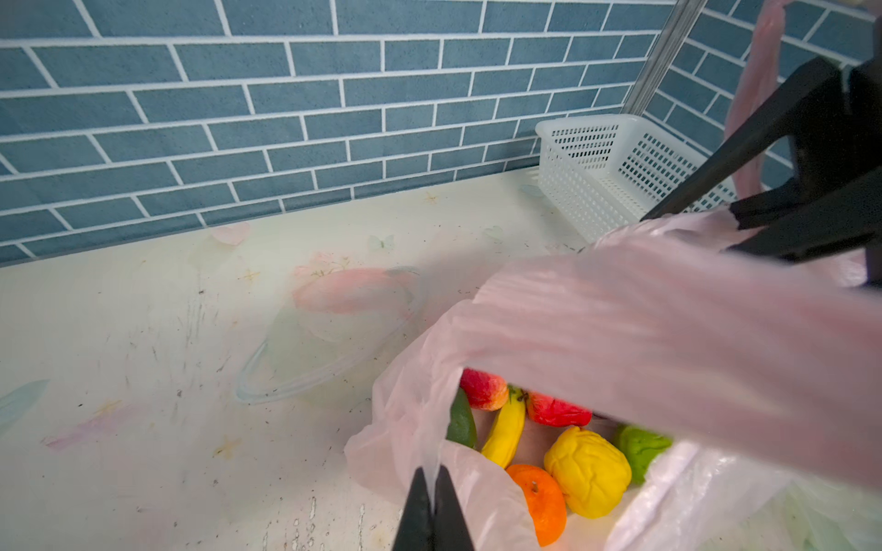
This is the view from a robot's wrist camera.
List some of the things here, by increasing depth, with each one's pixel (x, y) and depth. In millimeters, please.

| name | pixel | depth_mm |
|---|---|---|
| yellow bell pepper | [593, 476] | 258 |
| orange fruit | [545, 498] | 263 |
| yellow banana | [500, 446] | 290 |
| red apple | [541, 409] | 309 |
| white plastic basket | [603, 173] | 685 |

